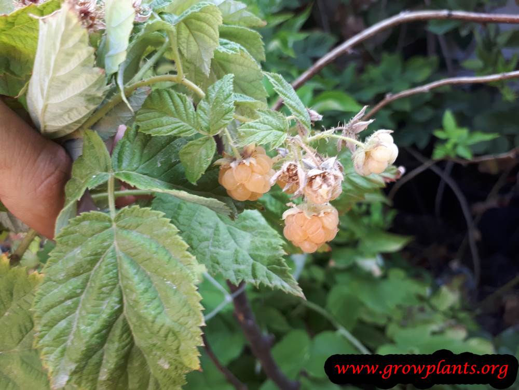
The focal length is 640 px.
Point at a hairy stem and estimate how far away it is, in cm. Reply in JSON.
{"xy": [132, 90], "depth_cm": 23.3}
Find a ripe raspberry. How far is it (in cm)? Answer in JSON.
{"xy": [247, 174], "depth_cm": 22.0}
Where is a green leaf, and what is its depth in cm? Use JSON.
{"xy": [232, 244], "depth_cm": 26.6}
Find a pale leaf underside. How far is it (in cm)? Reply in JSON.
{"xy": [63, 76], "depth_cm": 21.7}
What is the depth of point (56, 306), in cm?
22.1
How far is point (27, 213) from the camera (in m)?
0.26
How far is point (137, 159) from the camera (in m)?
0.24
